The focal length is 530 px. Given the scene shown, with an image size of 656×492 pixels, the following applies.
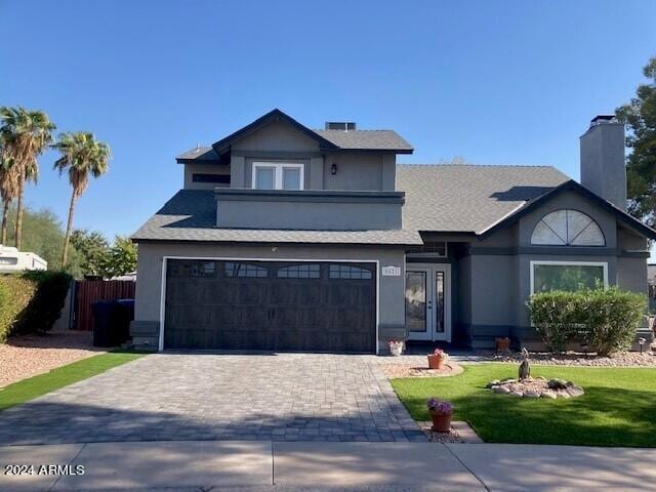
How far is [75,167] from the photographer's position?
31.4 meters

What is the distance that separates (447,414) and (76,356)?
10.3 meters

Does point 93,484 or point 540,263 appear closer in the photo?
point 93,484

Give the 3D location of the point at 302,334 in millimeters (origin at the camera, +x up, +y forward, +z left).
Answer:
(-2395, 14375, 678)

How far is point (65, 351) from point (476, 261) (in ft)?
38.6

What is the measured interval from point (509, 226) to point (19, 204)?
87.4 ft

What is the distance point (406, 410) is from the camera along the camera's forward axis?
312 inches

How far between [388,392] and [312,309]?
539 cm

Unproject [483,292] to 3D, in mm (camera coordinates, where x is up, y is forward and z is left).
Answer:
(-1378, 15719, -4588)

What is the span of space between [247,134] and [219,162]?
2445 mm

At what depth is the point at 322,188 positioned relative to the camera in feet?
55.0

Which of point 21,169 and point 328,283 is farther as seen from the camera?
point 21,169

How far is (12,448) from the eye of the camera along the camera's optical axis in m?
5.91

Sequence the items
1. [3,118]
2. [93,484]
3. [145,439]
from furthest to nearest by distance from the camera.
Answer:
1. [3,118]
2. [145,439]
3. [93,484]

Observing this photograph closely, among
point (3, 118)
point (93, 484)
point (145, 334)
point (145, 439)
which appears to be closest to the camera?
point (93, 484)

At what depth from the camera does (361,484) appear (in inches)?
198

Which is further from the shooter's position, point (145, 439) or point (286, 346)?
point (286, 346)

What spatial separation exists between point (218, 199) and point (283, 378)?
21.9ft

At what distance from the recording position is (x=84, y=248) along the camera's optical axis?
4669cm

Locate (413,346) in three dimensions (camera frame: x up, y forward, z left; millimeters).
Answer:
(-3039, 16016, -2576)

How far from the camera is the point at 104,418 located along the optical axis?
7.16 m

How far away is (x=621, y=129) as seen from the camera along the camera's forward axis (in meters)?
16.8

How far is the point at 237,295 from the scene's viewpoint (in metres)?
14.4
